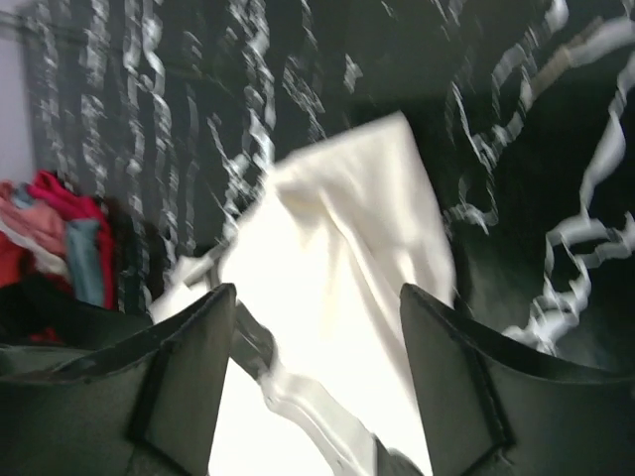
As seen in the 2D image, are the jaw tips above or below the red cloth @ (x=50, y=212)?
Below.
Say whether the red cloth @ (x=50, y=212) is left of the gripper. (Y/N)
Y.
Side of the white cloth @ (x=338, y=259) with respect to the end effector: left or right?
Right.
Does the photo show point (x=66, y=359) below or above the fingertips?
Below.
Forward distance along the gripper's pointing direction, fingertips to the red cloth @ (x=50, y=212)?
9.3 inches.
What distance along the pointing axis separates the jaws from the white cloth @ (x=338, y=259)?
1.7 inches.
